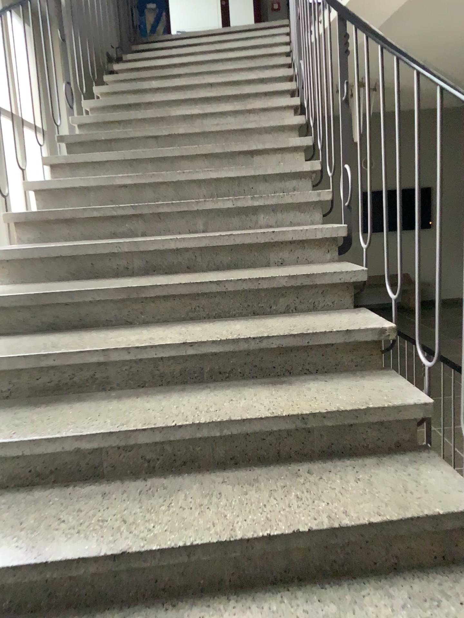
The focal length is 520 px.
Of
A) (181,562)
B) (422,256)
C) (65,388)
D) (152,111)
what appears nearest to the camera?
(181,562)

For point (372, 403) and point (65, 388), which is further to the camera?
point (65, 388)

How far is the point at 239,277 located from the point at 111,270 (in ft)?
2.05

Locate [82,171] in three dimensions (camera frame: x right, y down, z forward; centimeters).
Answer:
(-86, -75, 297)

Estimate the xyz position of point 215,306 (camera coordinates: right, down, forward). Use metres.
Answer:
(-0.06, 0.02, 2.02)

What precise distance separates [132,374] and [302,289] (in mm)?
724

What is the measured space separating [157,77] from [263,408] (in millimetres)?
3720

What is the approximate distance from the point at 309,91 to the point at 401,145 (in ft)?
4.65

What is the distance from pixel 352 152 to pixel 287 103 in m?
1.73

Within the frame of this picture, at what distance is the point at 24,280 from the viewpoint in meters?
2.25

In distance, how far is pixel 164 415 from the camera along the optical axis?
4.94 ft

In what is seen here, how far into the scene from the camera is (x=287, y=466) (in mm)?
1476

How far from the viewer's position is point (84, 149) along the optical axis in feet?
10.6

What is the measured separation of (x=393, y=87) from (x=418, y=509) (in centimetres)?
126

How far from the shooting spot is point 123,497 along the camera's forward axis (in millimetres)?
1354

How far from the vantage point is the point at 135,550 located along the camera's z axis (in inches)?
45.0

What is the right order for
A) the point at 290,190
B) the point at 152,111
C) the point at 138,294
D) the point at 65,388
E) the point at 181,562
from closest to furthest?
the point at 181,562 → the point at 65,388 → the point at 138,294 → the point at 290,190 → the point at 152,111

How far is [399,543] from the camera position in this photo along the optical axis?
1.23 meters

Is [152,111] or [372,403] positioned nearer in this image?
[372,403]

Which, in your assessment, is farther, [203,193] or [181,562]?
[203,193]

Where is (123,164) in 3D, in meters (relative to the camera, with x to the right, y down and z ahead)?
(-0.64, -0.82, 3.05)

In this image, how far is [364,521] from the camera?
3.90 feet

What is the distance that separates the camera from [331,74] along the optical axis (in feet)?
7.93
